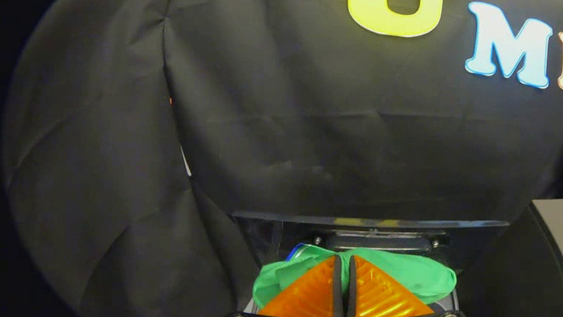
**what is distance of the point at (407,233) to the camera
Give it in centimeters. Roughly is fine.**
24

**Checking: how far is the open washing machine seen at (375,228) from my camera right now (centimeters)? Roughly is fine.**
25

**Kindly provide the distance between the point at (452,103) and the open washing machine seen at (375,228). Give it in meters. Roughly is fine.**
0.63

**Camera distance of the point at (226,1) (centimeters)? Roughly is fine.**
49

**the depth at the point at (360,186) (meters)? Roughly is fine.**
0.78

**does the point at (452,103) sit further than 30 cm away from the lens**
yes

